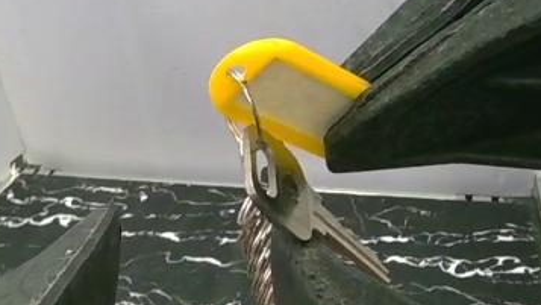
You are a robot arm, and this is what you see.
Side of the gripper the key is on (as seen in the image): right
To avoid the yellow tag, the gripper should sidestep left.
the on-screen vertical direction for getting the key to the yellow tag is up
